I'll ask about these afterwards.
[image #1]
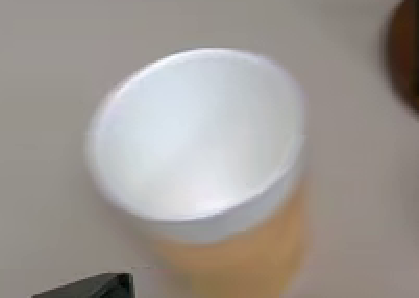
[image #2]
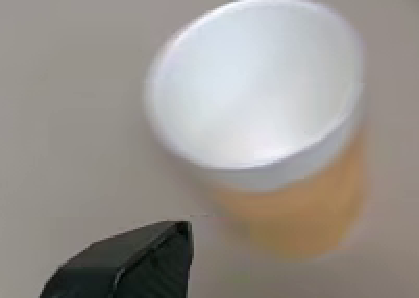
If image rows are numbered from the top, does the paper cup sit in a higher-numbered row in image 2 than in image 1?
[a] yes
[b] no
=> [b] no
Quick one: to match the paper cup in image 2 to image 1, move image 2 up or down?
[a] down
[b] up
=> [a] down
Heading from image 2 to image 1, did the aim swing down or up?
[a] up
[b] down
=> [a] up
